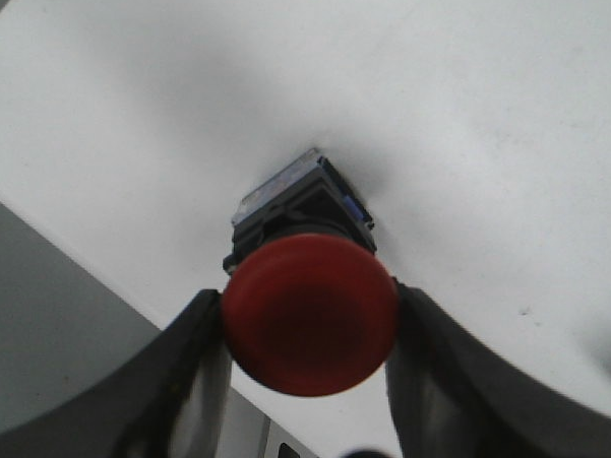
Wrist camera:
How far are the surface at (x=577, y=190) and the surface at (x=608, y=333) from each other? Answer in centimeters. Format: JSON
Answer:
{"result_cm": 6.5}
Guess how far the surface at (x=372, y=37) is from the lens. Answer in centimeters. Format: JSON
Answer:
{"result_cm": 15.7}
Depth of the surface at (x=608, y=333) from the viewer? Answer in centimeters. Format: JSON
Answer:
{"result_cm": 20.3}
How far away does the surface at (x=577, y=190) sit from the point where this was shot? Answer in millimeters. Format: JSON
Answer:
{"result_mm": 180}
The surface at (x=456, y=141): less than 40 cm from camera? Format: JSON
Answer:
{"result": true}
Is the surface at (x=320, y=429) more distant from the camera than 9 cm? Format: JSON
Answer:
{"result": true}
